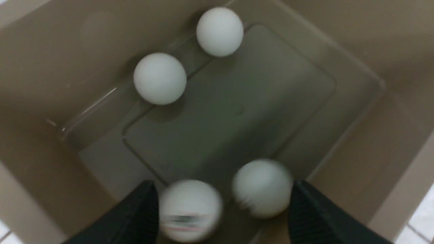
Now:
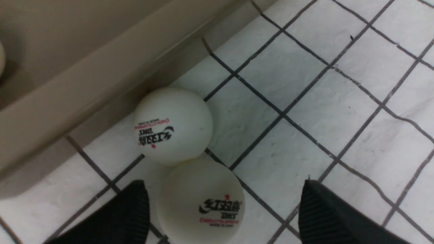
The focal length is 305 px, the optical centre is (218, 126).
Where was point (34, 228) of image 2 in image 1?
out of view
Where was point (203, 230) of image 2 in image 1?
out of view
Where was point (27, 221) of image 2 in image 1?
out of view
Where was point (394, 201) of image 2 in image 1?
out of view
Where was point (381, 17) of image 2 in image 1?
out of view
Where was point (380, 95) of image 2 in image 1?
out of view
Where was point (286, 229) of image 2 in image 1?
out of view
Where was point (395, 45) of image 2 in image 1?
out of view
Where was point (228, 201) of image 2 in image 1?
out of view
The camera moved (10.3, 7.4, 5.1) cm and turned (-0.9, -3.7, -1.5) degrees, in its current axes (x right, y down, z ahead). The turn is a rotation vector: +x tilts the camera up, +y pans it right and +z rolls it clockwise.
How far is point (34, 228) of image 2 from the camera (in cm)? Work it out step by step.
Same point in image 1: out of view, so can't triangulate
Estimated depth ≈ 14.8 cm
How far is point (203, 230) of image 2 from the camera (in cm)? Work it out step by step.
Same point in image 1: out of view, so can't triangulate
Estimated depth ≈ 12.1 cm
